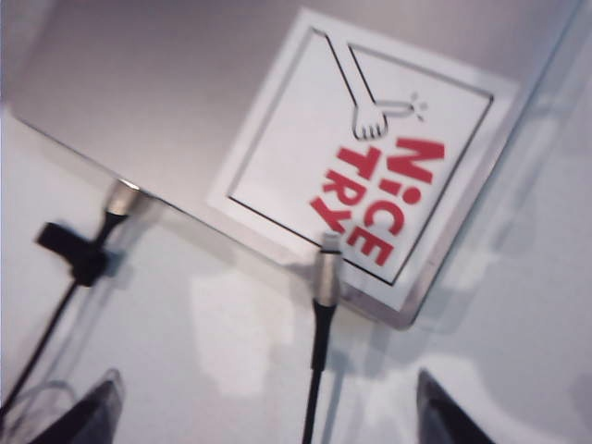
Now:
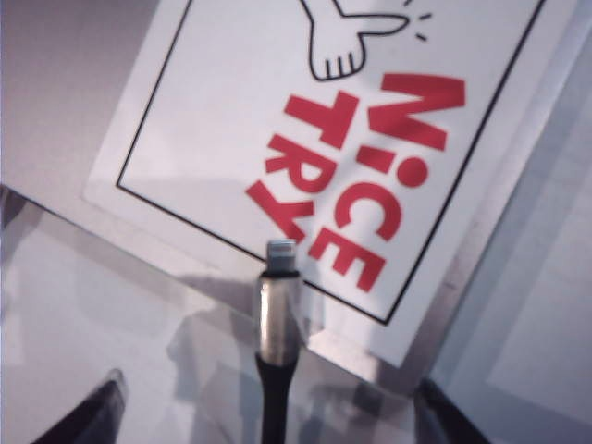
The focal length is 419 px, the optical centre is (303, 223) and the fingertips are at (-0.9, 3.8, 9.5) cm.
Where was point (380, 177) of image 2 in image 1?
[392, 197]
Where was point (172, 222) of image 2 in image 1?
[260, 219]
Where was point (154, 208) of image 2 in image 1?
[249, 210]
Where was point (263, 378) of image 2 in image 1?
[316, 314]
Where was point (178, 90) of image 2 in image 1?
[271, 141]
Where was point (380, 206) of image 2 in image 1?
[391, 215]
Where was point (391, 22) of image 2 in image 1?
[402, 107]
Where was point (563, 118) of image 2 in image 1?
[511, 167]
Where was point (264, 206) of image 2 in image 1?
[320, 212]
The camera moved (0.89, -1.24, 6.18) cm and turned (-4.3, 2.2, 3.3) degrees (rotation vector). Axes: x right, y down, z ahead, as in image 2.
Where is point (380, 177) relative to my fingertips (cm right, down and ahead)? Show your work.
Match in image 1: (392, 197)
Lens distortion: small
Without the rotation = (392, 197) rotated by (4.3, -2.2, -3.3) degrees = (373, 161)
Shift in y = 161 - 177 = -16 px
Pixels from centre = 161 - 223 = -62 px
Depth = (focal length × move down - pixels from centre × move ahead) / shift = (419 × (-1.24) - (-62) × 6.18) / (-16) = (-519.56 - (-383.16)) / (-16) = -136.4 / (-16) = 8.5 cm
Right of the camera = (x - centre x) × depth / focal length = (380 - 303) × 8.5 / 419 = 1.6 cm
Down from the camera = (y - centre y) × depth / focal length = (177 - 223) × 8.5 / 419 = -0.9 cm
Offset = (right, down, depth) - fingertips = (1.6, -0.9, 8.5) - (-0.9, 3.8, 9.5) = (2.5, -4.7, -1.0) cm
Would closing now pinch that exact spot? no
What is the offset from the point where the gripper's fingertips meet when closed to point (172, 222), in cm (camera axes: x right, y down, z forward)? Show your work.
Match in image 1: (260, 219)
Lens distortion: small
Without the rotation = (260, 219) rotated by (4.3, -2.2, -3.3) degrees = (242, 190)
Shift in x = 242 - 172 = 70 px
Pixels from centre = 242 - 303 = -61 px
Depth = (focal length × move right - pixels from centre × move ahead) / shift = (419 × 0.89 - (-61) × 6.18) / 70 = (372.91 - (-376.98)) / 70 = 749.89 / 70 = 10.7 cm
Right of the camera = (x - centre x) × depth / focal length = (172 - 303) × 10.7 / 419 = -3.3 cm
Down from the camera = (y - centre y) × depth / focal length = (222 - 223) × 10.7 / 419 = 0.0 cm
Offset = (right, down, depth) - fingertips = (-3.3, 0.0, 10.7) - (-0.9, 3.8, 9.5) = (-2.4, -3.8, 1.2) cm
Would closing now pinch that exact spot? no
